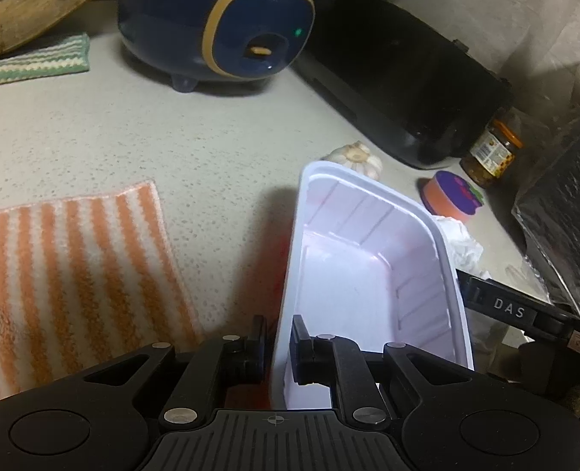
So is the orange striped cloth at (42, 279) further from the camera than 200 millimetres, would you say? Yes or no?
no
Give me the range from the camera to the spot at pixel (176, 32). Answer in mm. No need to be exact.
226
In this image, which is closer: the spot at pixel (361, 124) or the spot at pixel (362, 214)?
spot at pixel (362, 214)
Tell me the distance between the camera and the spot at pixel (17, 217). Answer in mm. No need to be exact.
141
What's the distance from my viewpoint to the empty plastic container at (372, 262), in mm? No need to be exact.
236
